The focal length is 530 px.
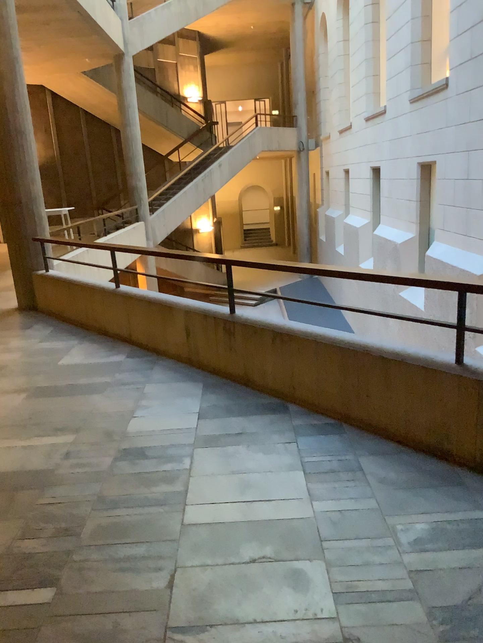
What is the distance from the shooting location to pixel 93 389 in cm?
404

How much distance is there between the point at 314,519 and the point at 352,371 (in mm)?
1090

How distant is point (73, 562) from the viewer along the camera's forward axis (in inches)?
86.7

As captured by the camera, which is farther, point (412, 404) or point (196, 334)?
point (196, 334)

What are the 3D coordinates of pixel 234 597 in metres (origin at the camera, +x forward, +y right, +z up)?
(1.97, -0.02, -1.05)

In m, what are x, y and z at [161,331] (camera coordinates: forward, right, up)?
(4.78, -0.71, -0.15)

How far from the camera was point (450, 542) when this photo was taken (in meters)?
2.17

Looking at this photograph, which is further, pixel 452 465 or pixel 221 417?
pixel 221 417

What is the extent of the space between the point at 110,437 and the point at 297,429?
3.72 ft

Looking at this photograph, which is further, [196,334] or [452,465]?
[196,334]

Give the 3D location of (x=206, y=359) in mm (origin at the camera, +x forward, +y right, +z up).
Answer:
(4328, -276, -363)

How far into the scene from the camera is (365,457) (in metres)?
2.86

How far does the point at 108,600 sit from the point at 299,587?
0.72 meters

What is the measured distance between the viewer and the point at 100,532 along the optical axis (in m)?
2.37

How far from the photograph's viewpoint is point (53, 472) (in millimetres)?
2910

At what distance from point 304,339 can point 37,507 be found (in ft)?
6.00

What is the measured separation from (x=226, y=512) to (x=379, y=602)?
0.80 metres

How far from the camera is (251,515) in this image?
2430 millimetres

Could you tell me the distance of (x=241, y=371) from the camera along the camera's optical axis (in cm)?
402

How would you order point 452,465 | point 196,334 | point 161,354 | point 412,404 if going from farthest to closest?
point 161,354 → point 196,334 → point 412,404 → point 452,465

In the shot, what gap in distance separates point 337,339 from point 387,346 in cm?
33

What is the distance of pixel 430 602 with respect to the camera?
1.89 meters

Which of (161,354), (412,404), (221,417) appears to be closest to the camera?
(412,404)
